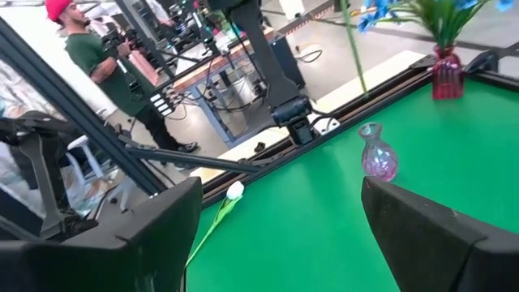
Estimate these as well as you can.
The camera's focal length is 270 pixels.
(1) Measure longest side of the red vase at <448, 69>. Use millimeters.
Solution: 105mm
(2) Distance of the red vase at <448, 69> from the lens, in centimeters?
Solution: 52.3cm
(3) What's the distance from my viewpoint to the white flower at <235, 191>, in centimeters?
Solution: 60.0cm
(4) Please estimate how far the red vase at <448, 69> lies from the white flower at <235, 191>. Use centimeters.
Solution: 50.7cm
